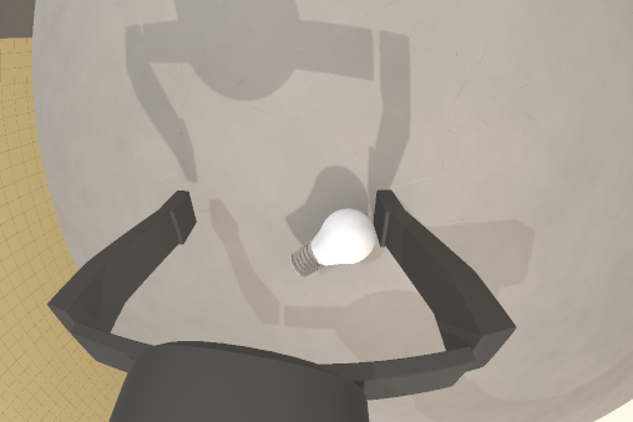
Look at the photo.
Query: camera to pixel <167, 56> distance pls
Measure in inches. No need to be exact. Leave out the unit.
Result: 6
Query: camera to the bulb distance pls
Measure in inches. No need to be exact. Leave out the unit.
Result: 5
Query: camera to pixel <251, 263> distance pls
Measure in inches. No need to be exact. Leave out the unit.
Result: 7
Query: camera to pixel <64, 159> distance pls
Measure in inches. No need to be exact. Leave out the unit.
Result: 8
Query: am I lined up on pixel <251, 263> to within 1 in
(yes/no)
Result: No.
Query: Move the end effector until it points at pixel <64, 159> — how far in each direction, sideways and vertical? Measure in inches. No need to be exact. Leave out the unit. Use signs: + is left and up.
Result: +9, +1
Query: I need to point straight at pixel <167, 56>. How much left/right, how much up/down? Measure in inches. No need to be exact. Leave out the unit. Use signs: + is left and up.
Result: +3, +3
Query: Which side would I find the bulb on relative to my fingers, left or right?
Result: right
